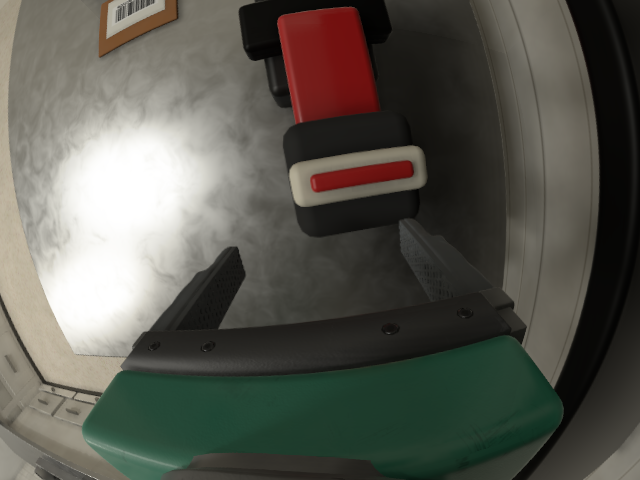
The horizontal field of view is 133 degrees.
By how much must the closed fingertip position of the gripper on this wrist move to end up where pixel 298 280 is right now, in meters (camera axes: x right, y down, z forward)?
(-0.041, 0.072, 0.343)

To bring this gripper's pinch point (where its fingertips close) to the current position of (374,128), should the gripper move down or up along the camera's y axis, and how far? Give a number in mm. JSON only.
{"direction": "up", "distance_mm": 111}

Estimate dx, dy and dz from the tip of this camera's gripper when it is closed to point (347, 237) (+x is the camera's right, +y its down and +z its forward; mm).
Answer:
(51, -11, 323)

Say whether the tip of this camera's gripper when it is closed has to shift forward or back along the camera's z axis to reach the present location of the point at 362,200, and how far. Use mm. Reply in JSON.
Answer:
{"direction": "forward", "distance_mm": 74}

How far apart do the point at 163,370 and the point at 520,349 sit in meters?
0.089

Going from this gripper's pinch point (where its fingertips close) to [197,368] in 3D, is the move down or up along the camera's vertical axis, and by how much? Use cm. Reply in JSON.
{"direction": "down", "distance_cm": 2.7}

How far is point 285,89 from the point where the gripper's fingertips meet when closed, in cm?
26.4

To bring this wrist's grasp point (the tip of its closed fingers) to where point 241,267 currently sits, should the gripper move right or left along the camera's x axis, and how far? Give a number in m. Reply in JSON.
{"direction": "left", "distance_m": 0.054}

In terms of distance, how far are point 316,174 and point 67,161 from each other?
63.7 cm

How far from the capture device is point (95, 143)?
42.9 centimetres

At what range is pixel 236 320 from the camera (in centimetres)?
55.0

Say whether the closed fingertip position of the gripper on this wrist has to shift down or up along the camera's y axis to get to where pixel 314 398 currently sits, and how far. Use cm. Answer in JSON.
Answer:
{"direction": "down", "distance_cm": 2.5}

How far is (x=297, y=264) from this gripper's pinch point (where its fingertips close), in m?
0.339

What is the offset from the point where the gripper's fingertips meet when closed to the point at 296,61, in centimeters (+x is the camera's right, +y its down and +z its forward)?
(-2.6, -20.6, 7.7)

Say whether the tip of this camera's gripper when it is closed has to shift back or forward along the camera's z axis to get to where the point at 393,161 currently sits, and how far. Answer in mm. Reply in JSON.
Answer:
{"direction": "forward", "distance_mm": 38}

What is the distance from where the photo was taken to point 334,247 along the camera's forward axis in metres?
0.513

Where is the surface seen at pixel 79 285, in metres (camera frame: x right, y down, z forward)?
(-0.626, 0.118, 0.517)

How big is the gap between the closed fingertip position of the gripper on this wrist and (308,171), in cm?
7.5

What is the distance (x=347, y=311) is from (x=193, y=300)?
463 mm

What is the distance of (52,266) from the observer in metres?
0.500
